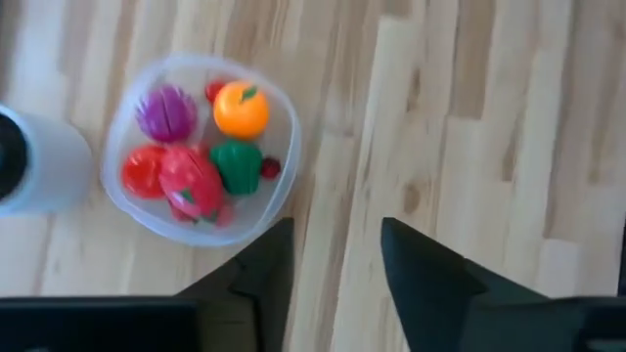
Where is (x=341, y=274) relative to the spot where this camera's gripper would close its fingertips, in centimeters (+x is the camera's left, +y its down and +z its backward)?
(-1.8, 8.4, -23.3)

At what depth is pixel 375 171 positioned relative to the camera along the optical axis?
336 mm

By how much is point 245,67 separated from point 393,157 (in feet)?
0.59

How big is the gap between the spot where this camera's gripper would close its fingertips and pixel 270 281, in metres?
0.05

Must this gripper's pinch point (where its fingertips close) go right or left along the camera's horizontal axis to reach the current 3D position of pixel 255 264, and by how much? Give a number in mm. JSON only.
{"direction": "left", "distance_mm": 23}

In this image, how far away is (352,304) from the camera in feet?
1.14

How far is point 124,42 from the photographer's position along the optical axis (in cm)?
31.6

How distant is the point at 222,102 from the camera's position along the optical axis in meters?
0.28

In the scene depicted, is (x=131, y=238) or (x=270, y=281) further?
(x=131, y=238)

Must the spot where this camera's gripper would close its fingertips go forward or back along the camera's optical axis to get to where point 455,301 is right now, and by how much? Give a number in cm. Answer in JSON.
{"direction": "back", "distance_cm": 4.7}

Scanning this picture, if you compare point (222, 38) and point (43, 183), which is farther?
point (222, 38)

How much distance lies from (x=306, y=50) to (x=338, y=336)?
31.0cm

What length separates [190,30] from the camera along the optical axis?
320 millimetres

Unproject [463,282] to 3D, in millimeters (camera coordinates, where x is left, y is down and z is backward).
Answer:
(-30, 21, -63)

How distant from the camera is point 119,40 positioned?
1.037ft

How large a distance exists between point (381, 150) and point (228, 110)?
6.30 inches

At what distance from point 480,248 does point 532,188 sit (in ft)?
0.29

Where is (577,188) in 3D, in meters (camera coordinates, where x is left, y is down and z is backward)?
(-0.294, 0.010, -0.351)

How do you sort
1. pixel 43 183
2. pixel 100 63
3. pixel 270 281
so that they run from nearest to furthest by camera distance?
pixel 270 281
pixel 43 183
pixel 100 63

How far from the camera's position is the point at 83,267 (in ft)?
1.09

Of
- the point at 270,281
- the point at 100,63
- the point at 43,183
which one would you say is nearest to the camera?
the point at 270,281

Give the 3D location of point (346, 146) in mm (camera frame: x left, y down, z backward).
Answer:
(-33, -35, -334)

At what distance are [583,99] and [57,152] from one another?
20.95 inches

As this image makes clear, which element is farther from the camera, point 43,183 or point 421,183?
point 421,183

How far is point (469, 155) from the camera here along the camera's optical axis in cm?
33.9

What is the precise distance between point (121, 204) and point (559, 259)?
481mm

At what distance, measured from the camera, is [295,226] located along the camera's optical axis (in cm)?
33.6
